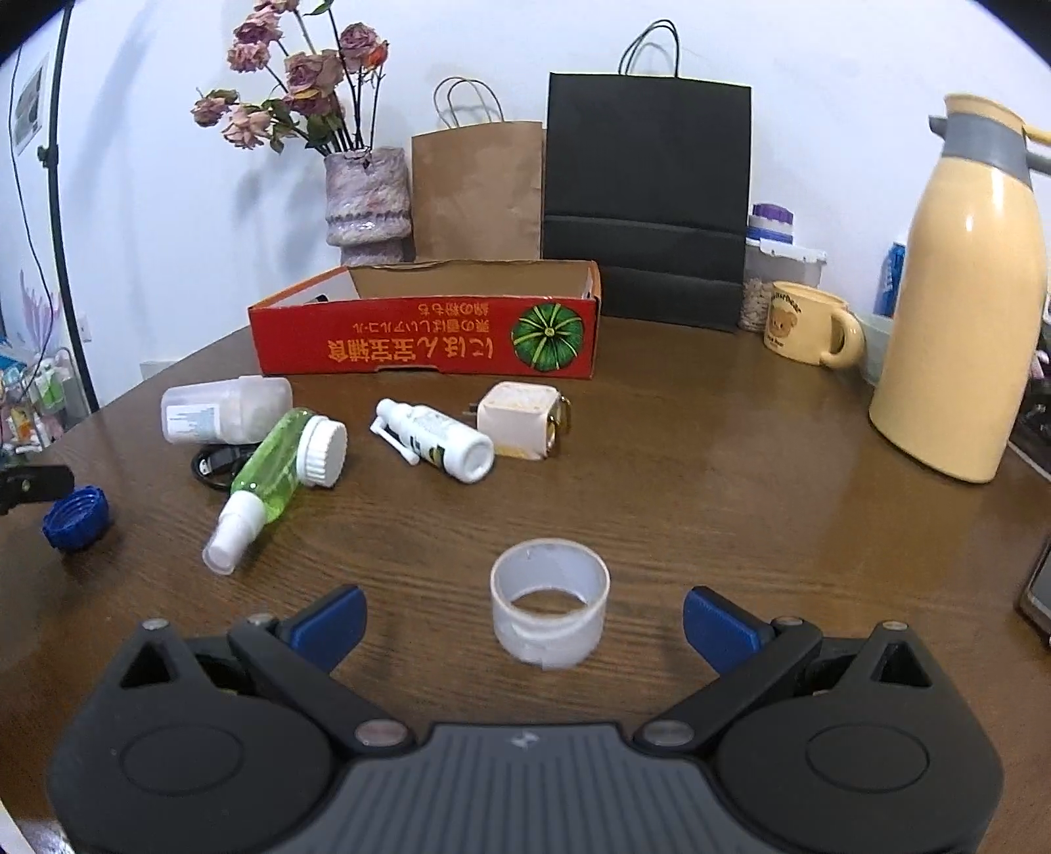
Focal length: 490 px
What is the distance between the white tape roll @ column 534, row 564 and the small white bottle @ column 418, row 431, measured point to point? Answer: 12.5 centimetres
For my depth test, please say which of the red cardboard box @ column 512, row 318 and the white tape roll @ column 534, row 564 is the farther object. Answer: the red cardboard box
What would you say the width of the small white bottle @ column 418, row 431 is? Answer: 2.9 centimetres
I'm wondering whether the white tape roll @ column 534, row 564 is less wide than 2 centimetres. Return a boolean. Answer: false
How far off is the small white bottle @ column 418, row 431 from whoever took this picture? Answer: 28.1 centimetres
